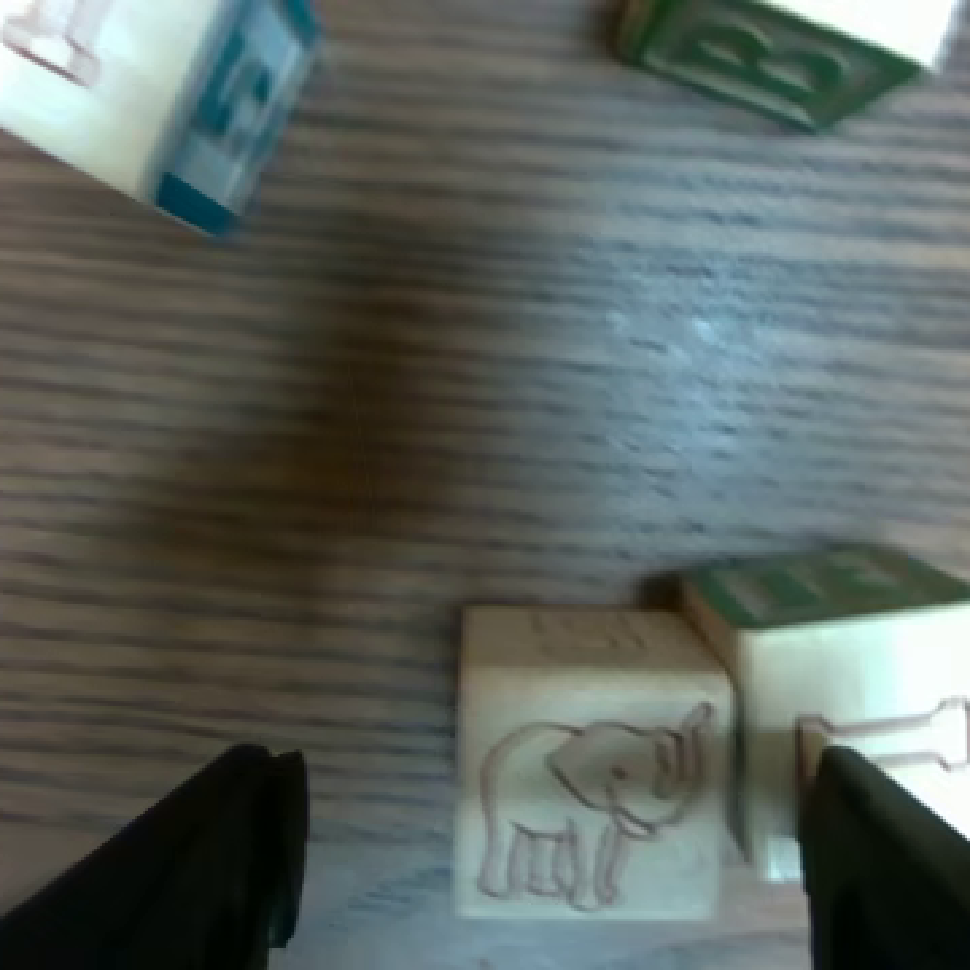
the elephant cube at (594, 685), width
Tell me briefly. The elephant cube at (594, 685): about 3.0 centimeters.
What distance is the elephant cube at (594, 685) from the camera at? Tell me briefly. Maybe 9.7 centimeters.
